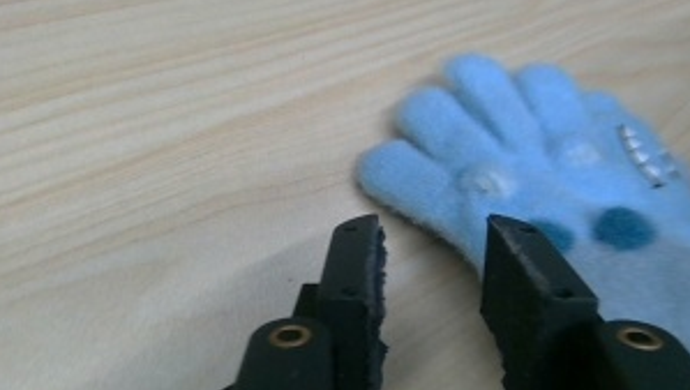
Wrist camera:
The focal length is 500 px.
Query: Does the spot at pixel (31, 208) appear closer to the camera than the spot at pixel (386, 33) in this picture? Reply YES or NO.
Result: YES
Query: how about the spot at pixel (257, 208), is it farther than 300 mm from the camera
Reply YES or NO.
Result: NO
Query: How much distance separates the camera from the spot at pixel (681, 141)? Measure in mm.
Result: 166
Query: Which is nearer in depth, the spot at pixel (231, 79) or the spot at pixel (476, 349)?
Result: spot at pixel (476, 349)
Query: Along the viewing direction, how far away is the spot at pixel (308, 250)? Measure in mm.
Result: 128
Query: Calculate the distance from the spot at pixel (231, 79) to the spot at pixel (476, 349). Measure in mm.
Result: 104
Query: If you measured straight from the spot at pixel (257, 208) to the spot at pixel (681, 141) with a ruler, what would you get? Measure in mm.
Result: 146
